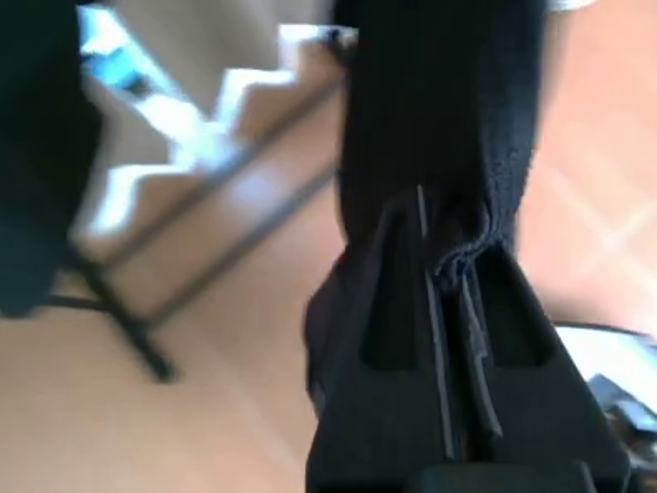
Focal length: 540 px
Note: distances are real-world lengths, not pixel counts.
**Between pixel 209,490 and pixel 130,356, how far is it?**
0.327 m.

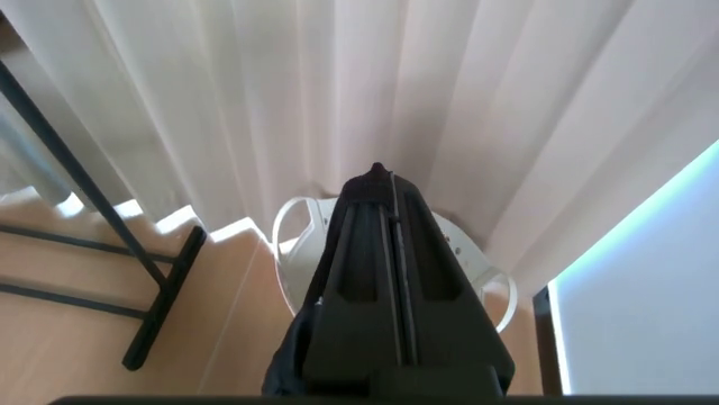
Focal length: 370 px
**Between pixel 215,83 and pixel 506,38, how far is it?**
0.556 m.

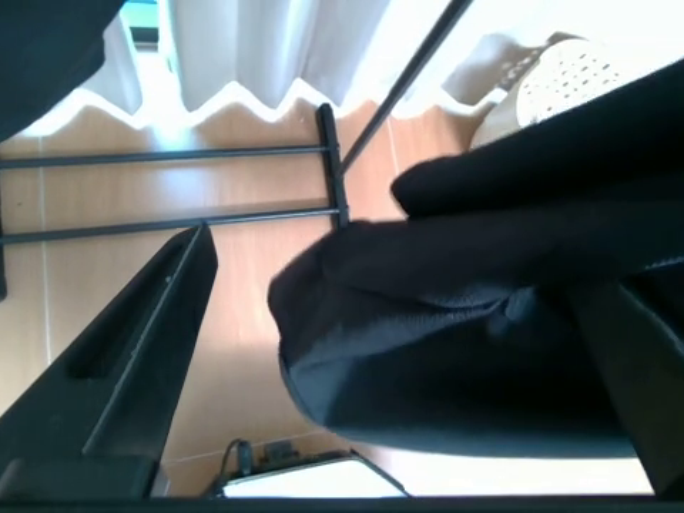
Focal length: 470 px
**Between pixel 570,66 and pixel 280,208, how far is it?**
0.822 m.

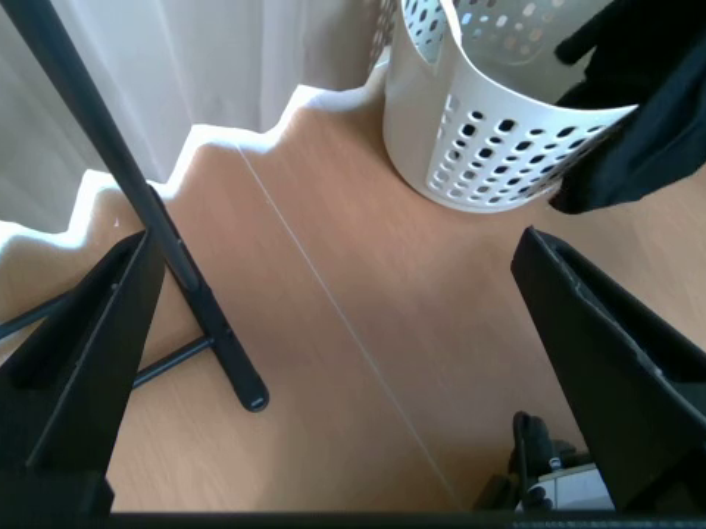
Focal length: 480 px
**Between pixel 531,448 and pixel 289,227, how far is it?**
0.479 m.

